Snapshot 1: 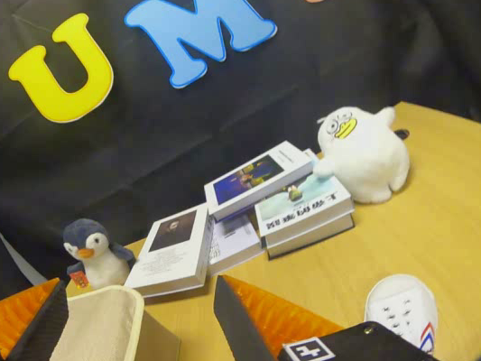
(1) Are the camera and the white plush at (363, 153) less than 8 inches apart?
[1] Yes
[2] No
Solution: 2
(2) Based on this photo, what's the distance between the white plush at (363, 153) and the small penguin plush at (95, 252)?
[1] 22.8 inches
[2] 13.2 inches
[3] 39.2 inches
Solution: 1
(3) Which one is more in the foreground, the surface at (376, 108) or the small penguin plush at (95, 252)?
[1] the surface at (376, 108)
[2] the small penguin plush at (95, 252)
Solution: 2
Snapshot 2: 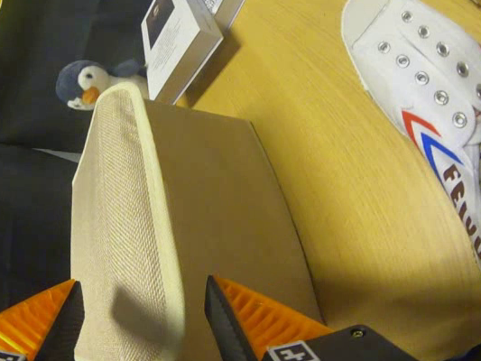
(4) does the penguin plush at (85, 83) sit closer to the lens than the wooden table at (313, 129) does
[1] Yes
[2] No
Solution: 2
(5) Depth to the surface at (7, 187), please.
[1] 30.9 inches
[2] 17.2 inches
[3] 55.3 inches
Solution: 1
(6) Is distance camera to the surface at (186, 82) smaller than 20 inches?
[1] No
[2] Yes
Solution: 2
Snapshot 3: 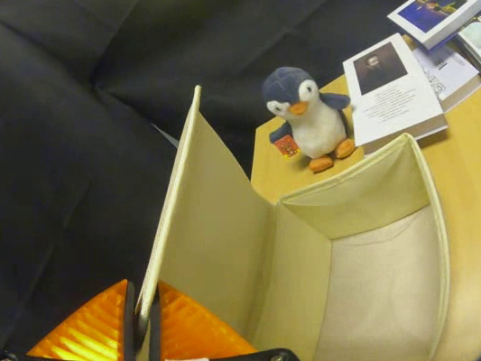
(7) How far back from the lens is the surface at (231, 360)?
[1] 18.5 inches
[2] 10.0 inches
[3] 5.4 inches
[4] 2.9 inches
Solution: 4
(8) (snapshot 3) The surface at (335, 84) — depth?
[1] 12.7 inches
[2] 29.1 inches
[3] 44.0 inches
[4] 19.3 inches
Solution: 2
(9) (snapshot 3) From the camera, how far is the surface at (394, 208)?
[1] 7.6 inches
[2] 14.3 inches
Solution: 2
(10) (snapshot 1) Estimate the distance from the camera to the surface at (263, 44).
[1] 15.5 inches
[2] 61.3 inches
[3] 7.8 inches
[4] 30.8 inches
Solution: 4
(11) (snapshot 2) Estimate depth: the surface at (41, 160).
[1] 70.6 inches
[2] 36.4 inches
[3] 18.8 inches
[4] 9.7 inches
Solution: 2
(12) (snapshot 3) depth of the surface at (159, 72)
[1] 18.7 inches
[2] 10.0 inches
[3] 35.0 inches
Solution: 3
